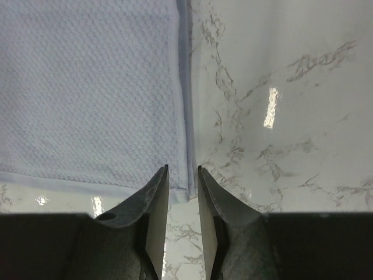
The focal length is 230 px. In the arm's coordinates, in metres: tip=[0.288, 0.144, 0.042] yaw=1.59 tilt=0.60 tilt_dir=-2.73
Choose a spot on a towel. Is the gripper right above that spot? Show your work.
Towel: pixel (87, 87)
Spot straight below the gripper: (192, 154)
Error right in the picture ≈ -0.087 m
Error up in the picture ≈ 0.050 m
Picture right, in the arm's axes = (cos(yaw), sin(yaw)) = (cos(1.59), sin(1.59)) = (-0.019, 1.000)
Picture up, in the arm's axes = (-sin(yaw), cos(yaw)) = (-1.000, -0.019)
Move = error right * picture right + error up * picture up = -0.087 * (-0.019, 1.000) + 0.050 * (-1.000, -0.019) = (-0.048, -0.088) m
Goal = tip + move = (0.288, 0.144) + (-0.048, -0.088) = (0.240, 0.056) m
Length of the move = sqrt((-0.048)^2 + (-0.088)^2) = 0.100 m
Lined up (within 0.02 m)? 0.100 >= 0.02, so no
